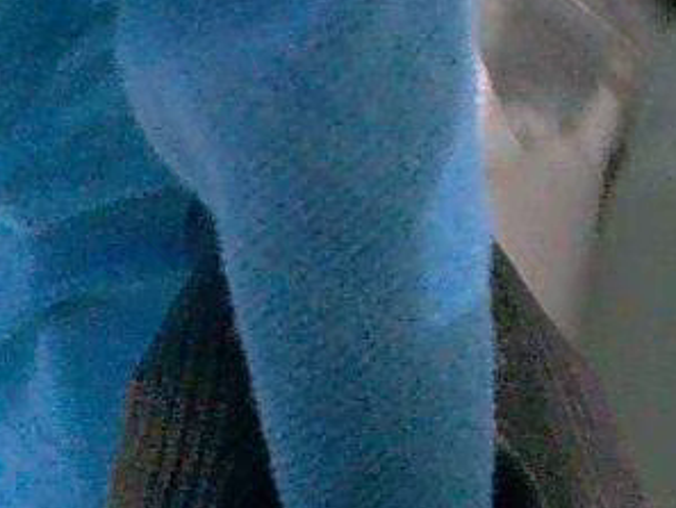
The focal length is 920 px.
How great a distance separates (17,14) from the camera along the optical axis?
0.06 m

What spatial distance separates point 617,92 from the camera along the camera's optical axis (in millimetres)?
1049

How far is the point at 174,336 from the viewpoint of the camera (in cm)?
7.0

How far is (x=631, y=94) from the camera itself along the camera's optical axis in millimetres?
1028

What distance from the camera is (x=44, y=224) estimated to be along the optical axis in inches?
3.40

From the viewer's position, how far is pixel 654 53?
1009mm

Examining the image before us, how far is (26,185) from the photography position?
0.257 ft

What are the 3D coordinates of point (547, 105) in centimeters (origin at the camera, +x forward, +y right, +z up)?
(99.4, 22.2, 15.9)

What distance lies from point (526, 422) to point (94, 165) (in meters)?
0.04

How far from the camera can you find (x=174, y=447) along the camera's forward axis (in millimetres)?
62

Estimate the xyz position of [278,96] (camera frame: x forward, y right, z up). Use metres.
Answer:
(0.056, -0.004, 0.010)

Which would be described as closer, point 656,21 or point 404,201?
point 404,201

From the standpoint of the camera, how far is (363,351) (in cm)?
5.8

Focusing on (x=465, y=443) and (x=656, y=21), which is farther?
(x=656, y=21)

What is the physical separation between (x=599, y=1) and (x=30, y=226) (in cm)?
108.1

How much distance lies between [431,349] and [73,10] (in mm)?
34

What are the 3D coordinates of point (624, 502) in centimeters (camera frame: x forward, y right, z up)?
(6.3, 1.8, -1.6)

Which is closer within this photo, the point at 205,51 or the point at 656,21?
the point at 205,51

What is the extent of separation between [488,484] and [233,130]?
2.8 cm
